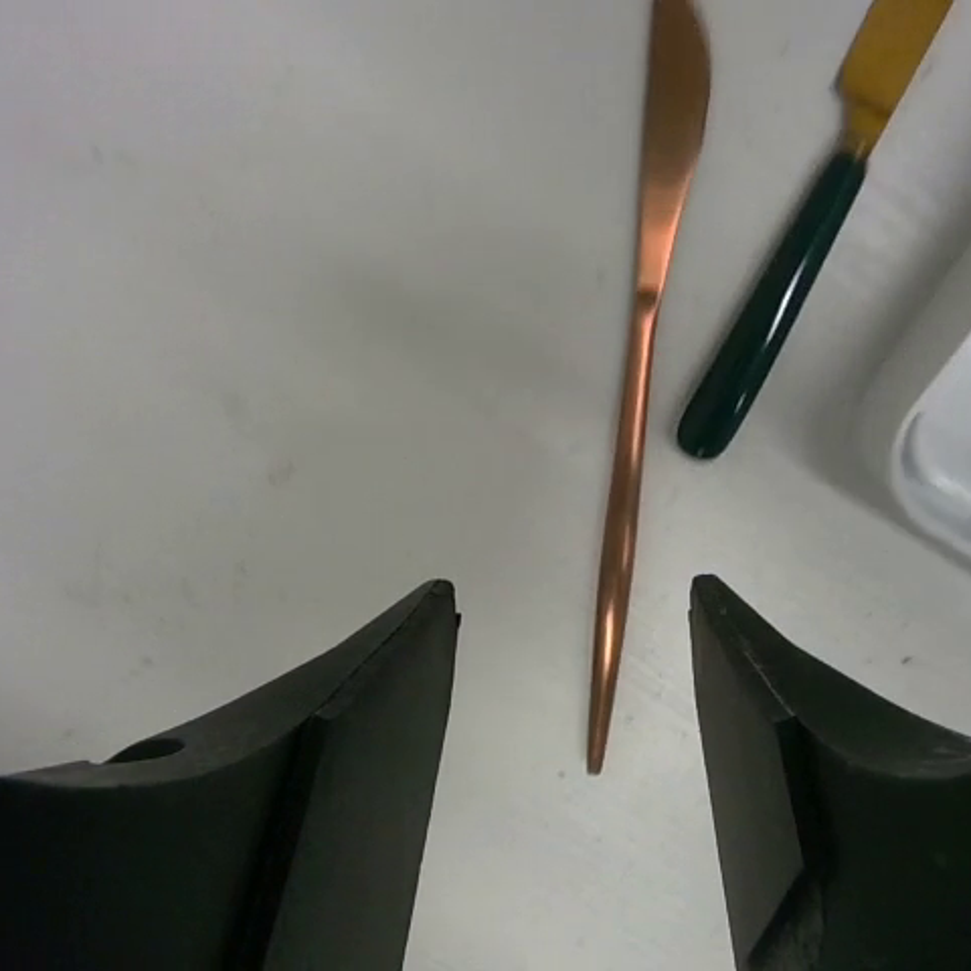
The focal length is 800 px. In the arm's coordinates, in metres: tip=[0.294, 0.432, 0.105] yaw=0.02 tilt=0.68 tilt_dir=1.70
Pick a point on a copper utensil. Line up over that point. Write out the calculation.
Copper utensil: at (680, 49)
Going straight down, the gripper lands at: (605, 510)
Gap right in the picture ≈ 0.020 m
Gap up in the picture ≈ 0.114 m
Picture right, in the arm's axes = (cos(yaw), sin(yaw)) = (cos(0.02), sin(0.02)) = (1.000, 0.020)
Picture up, in the arm's axes = (-sin(yaw), cos(yaw)) = (-0.020, 1.000)
Move = gap right * picture right + gap up * picture up = 0.020 * (1.000, 0.020) + 0.114 * (-0.020, 1.000) = (0.018, 0.114) m
Target = tip + move = (0.294, 0.432) + (0.018, 0.114) = (0.312, 0.546) m
Length of the move = sqrt(0.018^2 + 0.114^2) = 0.115 m
Lined up before the move (within 0.02 m)? 0.115 >= 0.02, so no
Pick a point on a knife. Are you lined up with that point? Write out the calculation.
Knife: at (895, 35)
Going straight down, the gripper lands at: (605, 510)
Gap right in the picture ≈ 0.069 m
Gap up in the picture ≈ 0.115 m
Picture right, in the arm's axes = (cos(yaw), sin(yaw)) = (cos(0.02), sin(0.02)) = (1.000, 0.020)
Picture up, in the arm's axes = (-sin(yaw), cos(yaw)) = (-0.020, 1.000)
Move = gap right * picture right + gap up * picture up = 0.069 * (1.000, 0.020) + 0.115 * (-0.020, 1.000) = (0.067, 0.116) m
Target = tip + move = (0.294, 0.432) + (0.067, 0.116) = (0.361, 0.548) m
Length of the move = sqrt(0.067^2 + 0.116^2) = 0.134 m
Lined up (within 0.02 m)? 0.134 >= 0.02, so no
